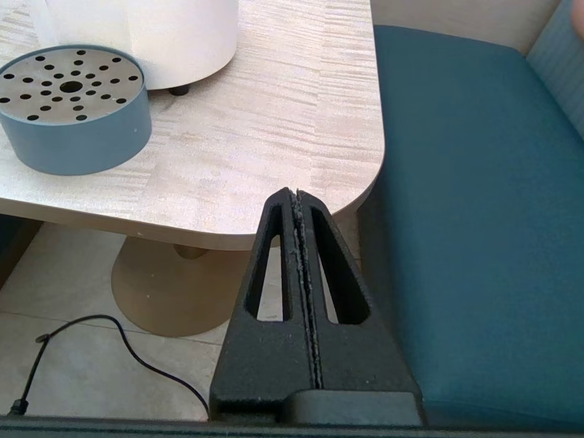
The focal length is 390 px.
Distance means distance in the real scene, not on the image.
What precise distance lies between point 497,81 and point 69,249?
1.225 metres

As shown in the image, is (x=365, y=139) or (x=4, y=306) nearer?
(x=365, y=139)

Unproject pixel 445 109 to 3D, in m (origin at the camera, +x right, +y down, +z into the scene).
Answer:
(0.345, -0.249, 0.924)

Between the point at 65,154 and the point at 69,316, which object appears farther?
the point at 69,316

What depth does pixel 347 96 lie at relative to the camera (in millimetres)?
368

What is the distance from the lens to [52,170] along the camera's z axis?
0.897 ft

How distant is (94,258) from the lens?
41.70 inches

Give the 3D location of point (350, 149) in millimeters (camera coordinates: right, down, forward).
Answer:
(45, -55, 319)

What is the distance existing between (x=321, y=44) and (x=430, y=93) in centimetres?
61.0

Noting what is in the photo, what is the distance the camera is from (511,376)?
0.526m

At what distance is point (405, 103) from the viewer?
925 mm

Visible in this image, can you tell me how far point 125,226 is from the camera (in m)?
0.265

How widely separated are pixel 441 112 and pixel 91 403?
101.4cm

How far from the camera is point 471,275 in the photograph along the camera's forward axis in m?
0.619

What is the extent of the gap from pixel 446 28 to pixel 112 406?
1.433m

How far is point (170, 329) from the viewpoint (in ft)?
3.084

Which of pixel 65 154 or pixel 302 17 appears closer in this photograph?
pixel 65 154

